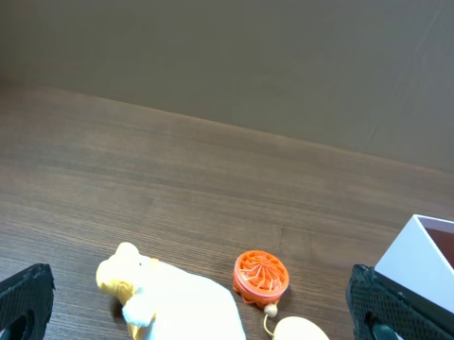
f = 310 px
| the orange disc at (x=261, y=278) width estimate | 2 in |
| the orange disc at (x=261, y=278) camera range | 11 in |
